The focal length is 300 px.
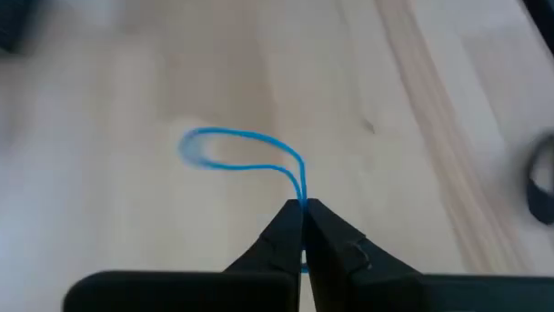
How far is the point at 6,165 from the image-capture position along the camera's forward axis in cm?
24.9

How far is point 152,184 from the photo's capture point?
21.7 cm

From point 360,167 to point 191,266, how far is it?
0.426 ft

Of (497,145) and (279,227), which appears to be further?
(497,145)

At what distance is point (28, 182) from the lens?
0.239 m

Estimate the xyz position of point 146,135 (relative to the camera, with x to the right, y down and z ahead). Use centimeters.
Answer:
(-10.3, -1.6, 23.0)

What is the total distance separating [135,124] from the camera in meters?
0.236

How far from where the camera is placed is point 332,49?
0.729ft

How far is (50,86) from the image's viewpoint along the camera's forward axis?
0.266 metres

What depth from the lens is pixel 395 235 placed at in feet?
0.579

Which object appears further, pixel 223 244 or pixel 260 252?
pixel 223 244

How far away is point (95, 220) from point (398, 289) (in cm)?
23.7

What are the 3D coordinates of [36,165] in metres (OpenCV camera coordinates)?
(-0.203, 0.008, 0.243)

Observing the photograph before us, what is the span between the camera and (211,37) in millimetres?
247

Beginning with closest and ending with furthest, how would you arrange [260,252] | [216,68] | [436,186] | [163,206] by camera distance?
[260,252] < [436,186] < [163,206] < [216,68]

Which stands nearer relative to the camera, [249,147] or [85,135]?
[249,147]

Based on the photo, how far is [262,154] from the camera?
208 millimetres

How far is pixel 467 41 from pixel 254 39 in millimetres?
154

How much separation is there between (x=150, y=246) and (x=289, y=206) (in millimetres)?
148

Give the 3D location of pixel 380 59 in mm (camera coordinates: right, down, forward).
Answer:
(74, -69, 213)

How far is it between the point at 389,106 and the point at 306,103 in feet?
0.187

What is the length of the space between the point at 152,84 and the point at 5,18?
0.633 feet

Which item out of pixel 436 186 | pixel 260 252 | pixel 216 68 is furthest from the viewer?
pixel 216 68
